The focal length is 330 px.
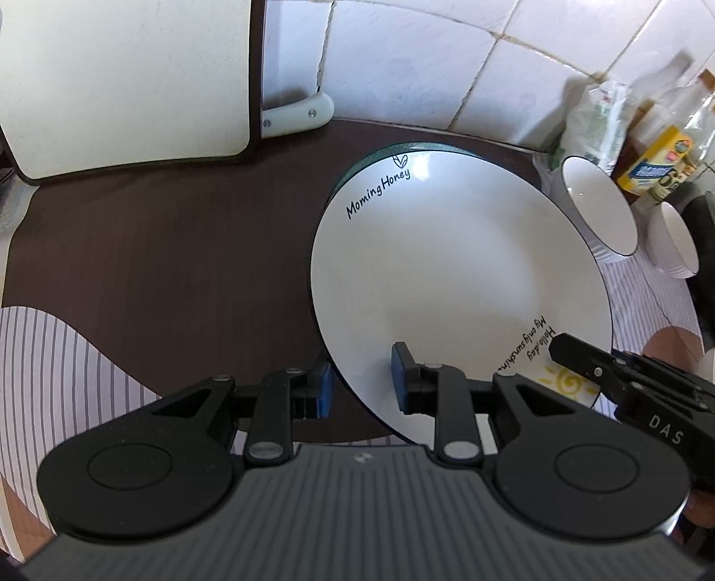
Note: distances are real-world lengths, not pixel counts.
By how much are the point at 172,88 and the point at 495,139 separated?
328 mm

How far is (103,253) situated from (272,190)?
0.138m

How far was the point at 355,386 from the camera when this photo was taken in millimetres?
132

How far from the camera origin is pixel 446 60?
0.245m

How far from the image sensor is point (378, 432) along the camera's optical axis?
0.627 feet

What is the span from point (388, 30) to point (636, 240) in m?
0.309

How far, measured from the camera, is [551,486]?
4.5 centimetres

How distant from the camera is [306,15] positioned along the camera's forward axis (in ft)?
0.635

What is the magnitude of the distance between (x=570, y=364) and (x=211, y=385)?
0.597 feet

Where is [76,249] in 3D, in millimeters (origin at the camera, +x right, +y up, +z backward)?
(-213, 22, -183)

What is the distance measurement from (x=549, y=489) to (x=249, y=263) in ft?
0.680

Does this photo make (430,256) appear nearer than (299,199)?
Yes

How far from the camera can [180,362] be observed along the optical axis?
0.179 meters

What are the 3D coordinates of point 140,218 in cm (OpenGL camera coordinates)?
(-16.2, 4.5, -20.6)

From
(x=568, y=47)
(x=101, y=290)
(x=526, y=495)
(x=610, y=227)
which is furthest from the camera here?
(x=610, y=227)

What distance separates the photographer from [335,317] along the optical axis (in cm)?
14.7

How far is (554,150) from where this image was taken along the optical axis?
34.1cm

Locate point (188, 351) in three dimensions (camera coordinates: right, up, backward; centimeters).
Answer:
(-10.5, -4.4, -18.3)

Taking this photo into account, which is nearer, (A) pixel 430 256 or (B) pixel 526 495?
(B) pixel 526 495

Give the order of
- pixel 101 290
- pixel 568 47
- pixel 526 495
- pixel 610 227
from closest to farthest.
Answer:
pixel 526 495
pixel 101 290
pixel 568 47
pixel 610 227

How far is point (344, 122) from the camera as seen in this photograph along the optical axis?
28.6cm

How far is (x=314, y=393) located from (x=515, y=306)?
148mm

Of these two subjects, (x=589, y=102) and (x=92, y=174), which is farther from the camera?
(x=589, y=102)
